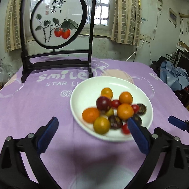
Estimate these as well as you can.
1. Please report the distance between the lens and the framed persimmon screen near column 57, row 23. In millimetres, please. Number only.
255
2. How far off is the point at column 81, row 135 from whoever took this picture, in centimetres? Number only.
19.6
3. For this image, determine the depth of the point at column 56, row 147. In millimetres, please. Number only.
164
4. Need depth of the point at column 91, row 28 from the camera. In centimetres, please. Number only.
29.9
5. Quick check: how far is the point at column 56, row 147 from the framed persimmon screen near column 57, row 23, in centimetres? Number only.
42.3
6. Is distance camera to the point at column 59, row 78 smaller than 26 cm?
nope
